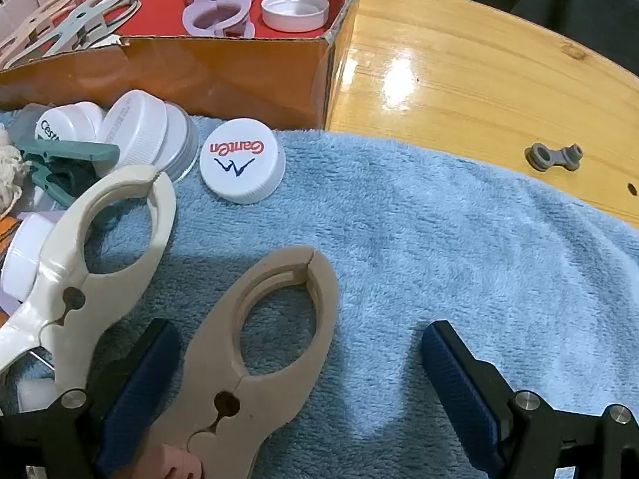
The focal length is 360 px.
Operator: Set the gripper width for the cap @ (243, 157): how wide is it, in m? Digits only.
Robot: 0.030
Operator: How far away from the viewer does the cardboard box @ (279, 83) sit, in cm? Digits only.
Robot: 12.4
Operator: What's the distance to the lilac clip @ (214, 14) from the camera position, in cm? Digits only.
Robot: 16.0
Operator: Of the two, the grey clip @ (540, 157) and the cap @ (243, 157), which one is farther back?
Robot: grey clip
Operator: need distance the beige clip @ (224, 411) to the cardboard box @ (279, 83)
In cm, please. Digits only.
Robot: 11.0
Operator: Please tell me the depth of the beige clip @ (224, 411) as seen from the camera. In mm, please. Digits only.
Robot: 91
